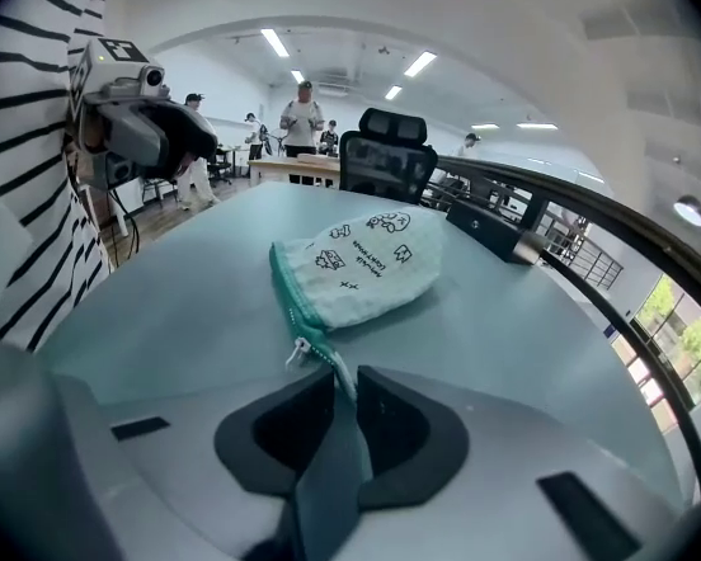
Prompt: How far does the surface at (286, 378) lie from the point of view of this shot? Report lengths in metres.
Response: 0.116 metres

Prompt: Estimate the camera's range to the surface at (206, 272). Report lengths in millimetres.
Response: 177 millimetres

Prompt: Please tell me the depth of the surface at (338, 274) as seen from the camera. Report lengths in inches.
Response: 7.3 inches

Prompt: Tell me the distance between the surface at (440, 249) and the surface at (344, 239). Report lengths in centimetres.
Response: 10.5 centimetres

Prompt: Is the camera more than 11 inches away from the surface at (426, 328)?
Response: nope

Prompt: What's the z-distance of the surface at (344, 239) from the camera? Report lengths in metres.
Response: 0.209 metres

